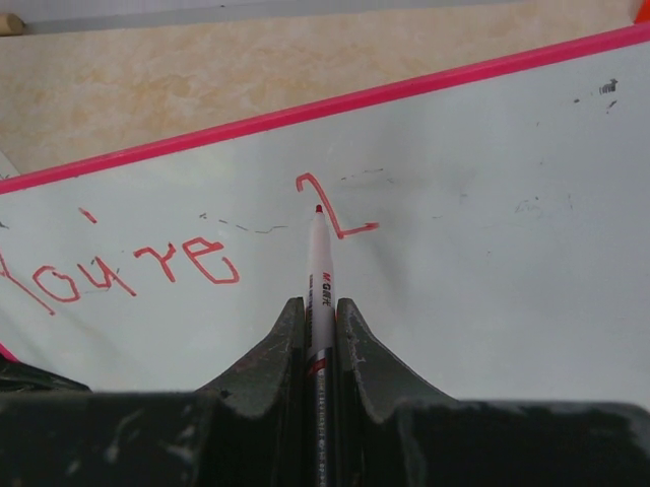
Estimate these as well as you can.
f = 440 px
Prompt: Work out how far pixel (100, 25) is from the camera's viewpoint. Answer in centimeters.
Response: 56.3 cm.

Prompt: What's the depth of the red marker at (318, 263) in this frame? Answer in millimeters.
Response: I'd say 152 mm.

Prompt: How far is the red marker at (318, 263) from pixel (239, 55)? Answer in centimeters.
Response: Around 41.1 cm, point to point.

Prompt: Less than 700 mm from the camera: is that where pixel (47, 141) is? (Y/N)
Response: Y

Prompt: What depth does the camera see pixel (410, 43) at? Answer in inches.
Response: The depth is 17.2 in.

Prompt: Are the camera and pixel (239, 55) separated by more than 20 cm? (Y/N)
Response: Y

